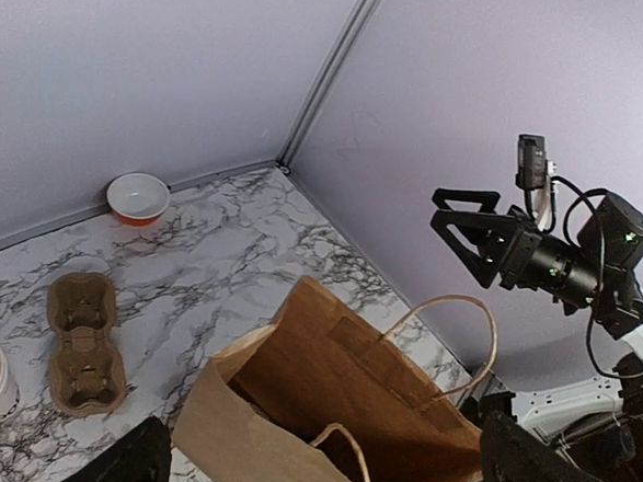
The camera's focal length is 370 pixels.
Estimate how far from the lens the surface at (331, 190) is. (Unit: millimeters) ~938 millimeters
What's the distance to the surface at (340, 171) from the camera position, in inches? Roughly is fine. ~35 inches
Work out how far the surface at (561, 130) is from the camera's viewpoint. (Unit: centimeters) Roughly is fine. ~54 centimeters
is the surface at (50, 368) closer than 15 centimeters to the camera no
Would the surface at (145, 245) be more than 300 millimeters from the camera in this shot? yes
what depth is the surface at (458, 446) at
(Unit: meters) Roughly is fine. ~0.31 meters
